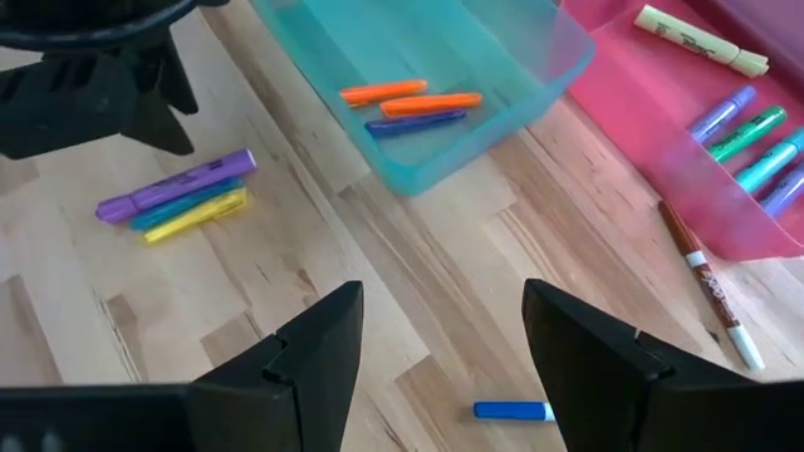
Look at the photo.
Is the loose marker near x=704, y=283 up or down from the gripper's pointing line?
down
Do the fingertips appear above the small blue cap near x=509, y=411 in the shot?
Yes
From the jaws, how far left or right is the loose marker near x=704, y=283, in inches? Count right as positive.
+8.3
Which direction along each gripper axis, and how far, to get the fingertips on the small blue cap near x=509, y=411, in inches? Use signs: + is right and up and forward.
(+2.2, -6.0, +4.4)
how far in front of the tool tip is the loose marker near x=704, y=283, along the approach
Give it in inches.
6.9
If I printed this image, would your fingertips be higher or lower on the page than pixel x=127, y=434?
Higher
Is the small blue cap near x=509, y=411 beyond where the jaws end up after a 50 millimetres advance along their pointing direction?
Yes
